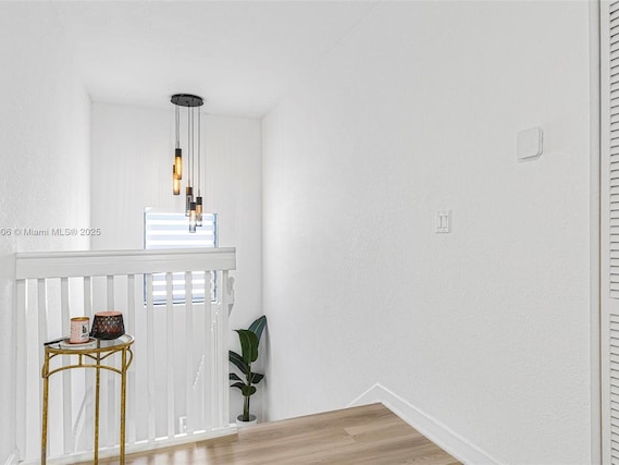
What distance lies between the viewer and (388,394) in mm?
2590

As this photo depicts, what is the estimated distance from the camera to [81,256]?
1943 millimetres

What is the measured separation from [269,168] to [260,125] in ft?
2.10

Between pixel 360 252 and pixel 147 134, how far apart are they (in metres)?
3.07

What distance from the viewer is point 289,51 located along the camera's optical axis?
3394 mm

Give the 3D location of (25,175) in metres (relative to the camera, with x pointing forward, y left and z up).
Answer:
(2.06, 1.31, 0.26)

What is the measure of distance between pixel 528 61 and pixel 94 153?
424 centimetres

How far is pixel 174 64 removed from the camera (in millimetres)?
3634

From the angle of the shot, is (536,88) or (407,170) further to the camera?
(407,170)

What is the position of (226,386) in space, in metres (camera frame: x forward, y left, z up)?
(2.17, 0.40, -0.74)

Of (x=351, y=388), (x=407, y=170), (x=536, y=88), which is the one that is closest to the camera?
(x=536, y=88)

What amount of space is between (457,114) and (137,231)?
375cm

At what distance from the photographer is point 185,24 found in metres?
2.95

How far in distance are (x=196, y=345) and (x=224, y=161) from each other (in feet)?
6.81

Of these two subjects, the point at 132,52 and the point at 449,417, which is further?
the point at 132,52

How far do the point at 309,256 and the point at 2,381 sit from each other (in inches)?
94.6

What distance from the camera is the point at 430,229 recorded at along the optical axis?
2.22 m

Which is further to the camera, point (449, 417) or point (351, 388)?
point (351, 388)

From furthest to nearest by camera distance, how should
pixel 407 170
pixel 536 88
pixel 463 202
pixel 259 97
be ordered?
pixel 259 97
pixel 407 170
pixel 463 202
pixel 536 88

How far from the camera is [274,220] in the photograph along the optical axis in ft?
15.7

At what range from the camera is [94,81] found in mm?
4017

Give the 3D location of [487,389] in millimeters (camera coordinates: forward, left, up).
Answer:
(1864, -742, -652)

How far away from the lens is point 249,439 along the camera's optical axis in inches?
86.0
